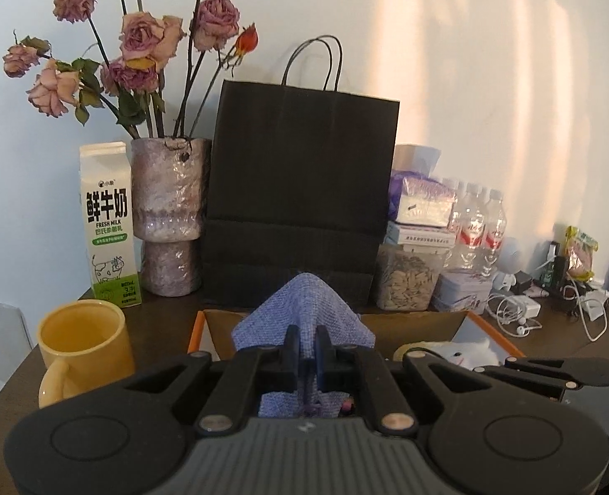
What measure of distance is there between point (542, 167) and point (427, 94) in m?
0.372

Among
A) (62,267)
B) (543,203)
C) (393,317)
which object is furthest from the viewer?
(543,203)

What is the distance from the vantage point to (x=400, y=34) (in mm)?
466

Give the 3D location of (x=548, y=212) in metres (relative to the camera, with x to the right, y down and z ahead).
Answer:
(0.638, -0.096, 0.623)

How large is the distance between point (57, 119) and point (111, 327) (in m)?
0.482

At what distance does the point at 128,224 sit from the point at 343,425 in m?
0.412

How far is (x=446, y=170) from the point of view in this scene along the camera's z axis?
1.830 ft

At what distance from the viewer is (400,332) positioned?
0.349m

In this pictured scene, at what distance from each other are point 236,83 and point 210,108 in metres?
0.096

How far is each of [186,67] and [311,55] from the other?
8.48 inches

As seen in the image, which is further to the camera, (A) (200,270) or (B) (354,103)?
(A) (200,270)

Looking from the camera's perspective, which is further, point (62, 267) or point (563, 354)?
point (62, 267)

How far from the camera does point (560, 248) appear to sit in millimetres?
641

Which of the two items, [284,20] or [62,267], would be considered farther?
[62,267]

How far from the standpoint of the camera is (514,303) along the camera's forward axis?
0.504m

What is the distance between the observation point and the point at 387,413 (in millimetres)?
59

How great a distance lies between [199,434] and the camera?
0.052 m

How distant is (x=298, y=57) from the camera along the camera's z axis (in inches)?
18.40

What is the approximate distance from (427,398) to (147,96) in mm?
438

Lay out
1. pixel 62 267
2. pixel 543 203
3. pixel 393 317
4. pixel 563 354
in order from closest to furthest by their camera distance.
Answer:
pixel 393 317 < pixel 563 354 < pixel 62 267 < pixel 543 203

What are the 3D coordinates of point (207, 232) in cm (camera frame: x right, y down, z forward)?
(-14.0, -2.2, 43.3)

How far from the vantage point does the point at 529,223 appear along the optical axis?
623 mm

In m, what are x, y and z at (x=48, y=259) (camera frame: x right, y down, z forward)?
(-0.570, 0.021, 0.515)
